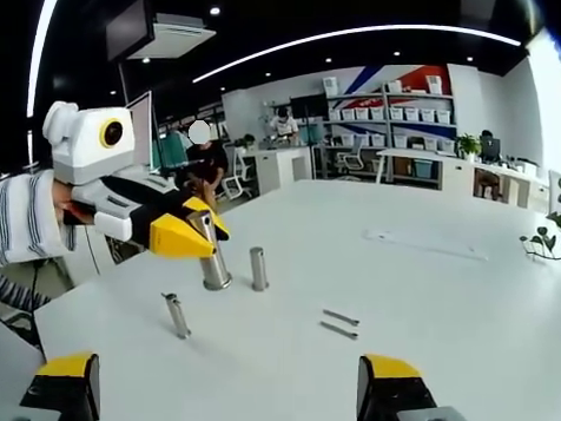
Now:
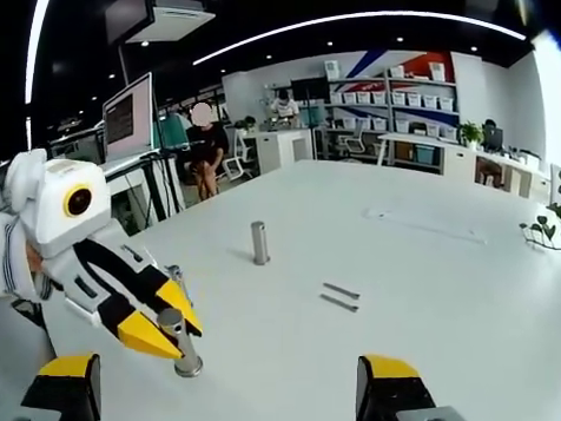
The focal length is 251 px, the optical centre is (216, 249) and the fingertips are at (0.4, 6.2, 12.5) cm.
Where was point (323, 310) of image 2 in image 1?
[323, 337]
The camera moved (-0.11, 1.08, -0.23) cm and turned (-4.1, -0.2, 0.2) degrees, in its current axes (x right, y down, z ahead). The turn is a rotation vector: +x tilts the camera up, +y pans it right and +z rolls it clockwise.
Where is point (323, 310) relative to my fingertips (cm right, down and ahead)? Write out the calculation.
In image 1: (323, 337)
Lens distortion: too large to triangulate
Depth: about 26.8 cm
Right of the camera: about 12.5 cm
Down from the camera: about 7.1 cm
From the fingertips = (right, down, depth) - fingertips = (12.5, 7.1, 26.8) - (0.4, 6.2, 12.5) = (12.1, 0.9, 14.3) cm
Between the fingers? no
